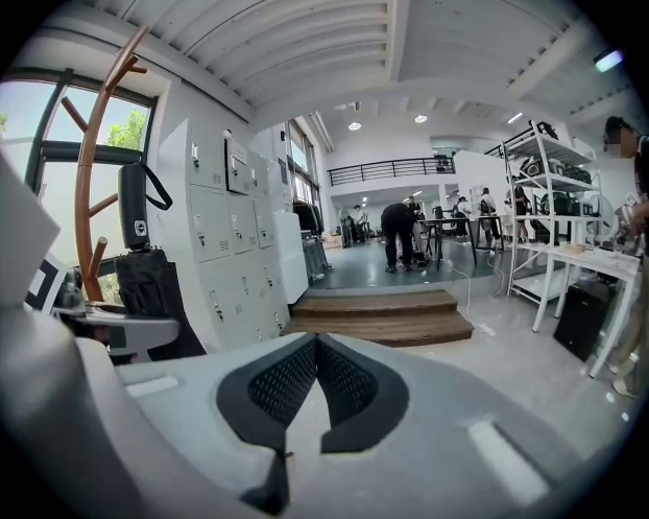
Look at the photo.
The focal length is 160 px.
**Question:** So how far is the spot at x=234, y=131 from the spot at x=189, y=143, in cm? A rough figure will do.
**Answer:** The real-world distance between the spot at x=234, y=131 and the spot at x=189, y=143 is approximately 126 centimetres.

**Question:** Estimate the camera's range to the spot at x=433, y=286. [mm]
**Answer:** The spot at x=433, y=286 sits 1689 millimetres from the camera.

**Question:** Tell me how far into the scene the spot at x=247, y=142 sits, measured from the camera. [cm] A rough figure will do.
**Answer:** The distance from the camera to the spot at x=247, y=142 is 168 centimetres.

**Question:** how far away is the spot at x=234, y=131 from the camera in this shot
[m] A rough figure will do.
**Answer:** Measured from the camera, the spot at x=234, y=131 is 1.43 metres away.

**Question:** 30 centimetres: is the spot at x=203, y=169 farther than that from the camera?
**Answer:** yes

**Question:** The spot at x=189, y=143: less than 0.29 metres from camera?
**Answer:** no

